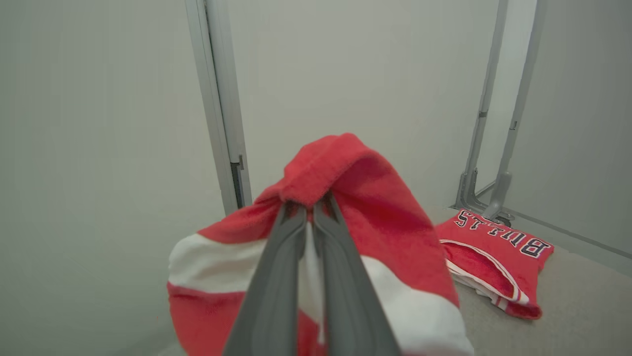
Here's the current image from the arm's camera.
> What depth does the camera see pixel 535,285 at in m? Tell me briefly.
0.316 m.
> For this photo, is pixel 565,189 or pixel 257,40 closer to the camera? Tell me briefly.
Pixel 257,40 sits closer.
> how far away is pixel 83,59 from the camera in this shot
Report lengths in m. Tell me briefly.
0.336 m from the camera.
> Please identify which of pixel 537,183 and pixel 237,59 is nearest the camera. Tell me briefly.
Pixel 237,59 is closer.
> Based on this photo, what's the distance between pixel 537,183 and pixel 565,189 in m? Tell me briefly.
Somewhere around 0.076 m.
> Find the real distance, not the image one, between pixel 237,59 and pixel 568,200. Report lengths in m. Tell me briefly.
The distance is about 1.077 m.
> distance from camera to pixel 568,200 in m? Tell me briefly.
About 0.762 m from the camera.
